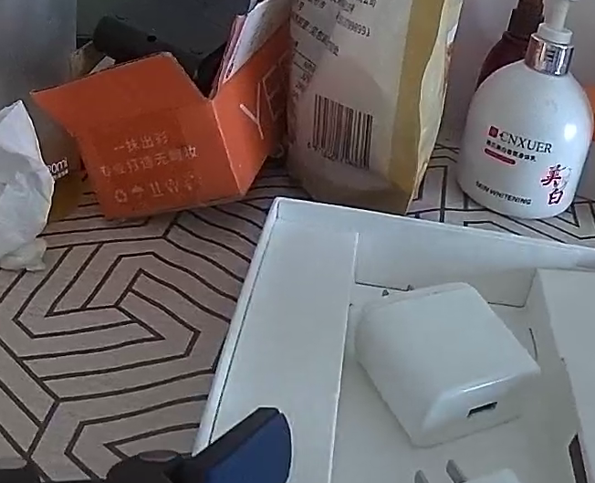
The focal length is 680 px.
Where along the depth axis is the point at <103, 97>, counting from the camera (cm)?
About 29.9 cm
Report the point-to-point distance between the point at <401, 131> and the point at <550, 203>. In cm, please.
About 12.8 cm
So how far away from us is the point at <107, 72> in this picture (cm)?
About 28.3 cm
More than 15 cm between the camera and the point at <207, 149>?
Yes
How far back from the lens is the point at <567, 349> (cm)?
About 25.1 cm
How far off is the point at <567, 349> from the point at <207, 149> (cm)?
About 18.7 cm
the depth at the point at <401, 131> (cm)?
About 31.0 cm
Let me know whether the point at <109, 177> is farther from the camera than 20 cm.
Yes
